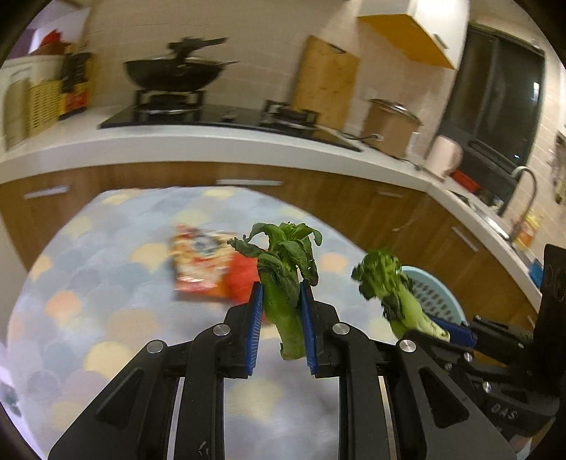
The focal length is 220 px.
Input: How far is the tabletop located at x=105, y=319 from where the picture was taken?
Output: 16.1cm.
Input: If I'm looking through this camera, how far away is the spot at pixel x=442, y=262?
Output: 72.2cm.
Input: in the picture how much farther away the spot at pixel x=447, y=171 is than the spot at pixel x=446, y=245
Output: 18.3cm.
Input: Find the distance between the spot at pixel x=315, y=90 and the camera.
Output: 87.1cm.
